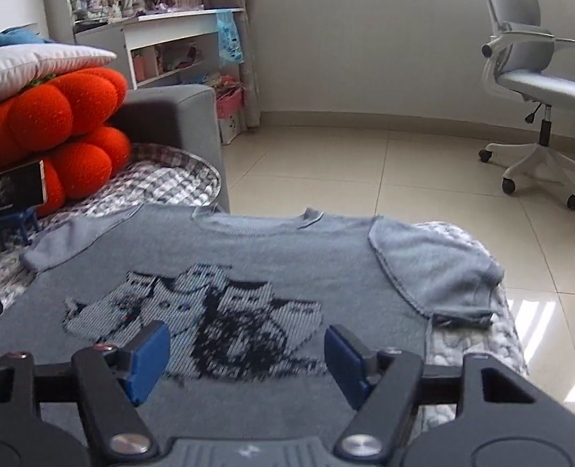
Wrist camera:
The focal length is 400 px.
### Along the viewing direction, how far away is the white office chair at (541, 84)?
Roughly 124.8 cm from the viewpoint.

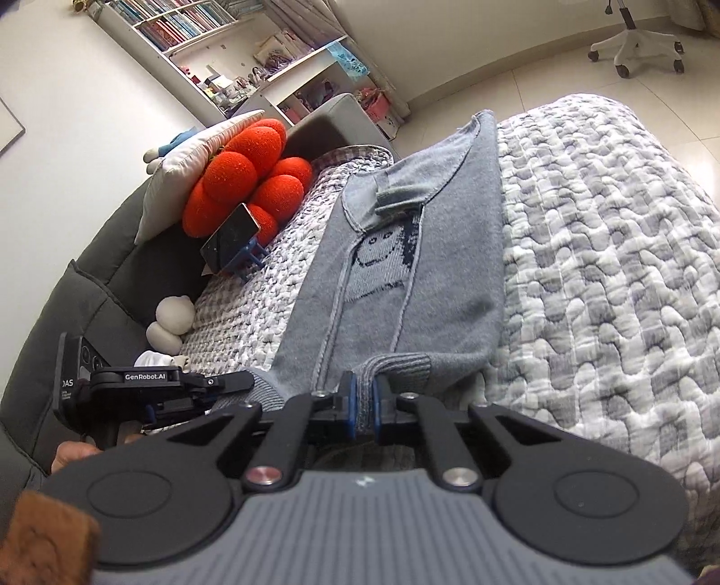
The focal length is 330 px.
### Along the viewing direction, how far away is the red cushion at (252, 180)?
Roughly 72.1 cm from the viewpoint.

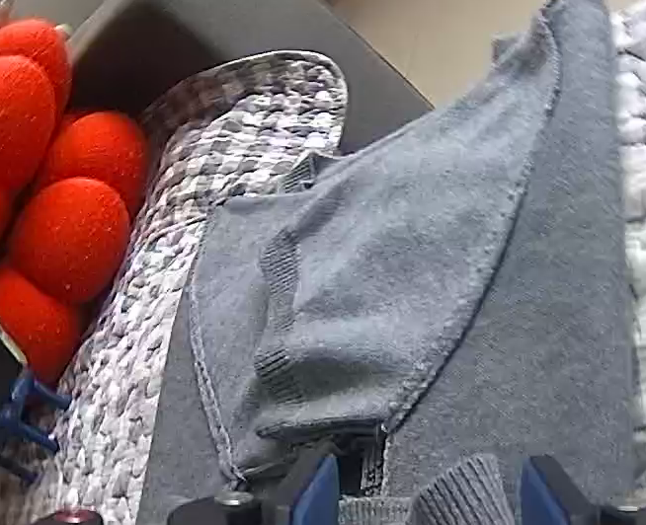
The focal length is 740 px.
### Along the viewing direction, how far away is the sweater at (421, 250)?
Roughly 30.6 cm from the viewpoint.

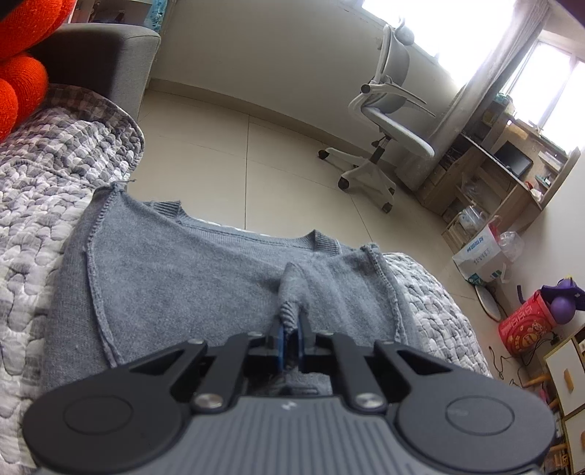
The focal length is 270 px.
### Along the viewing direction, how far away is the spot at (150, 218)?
Roughly 19.4 cm from the viewpoint.

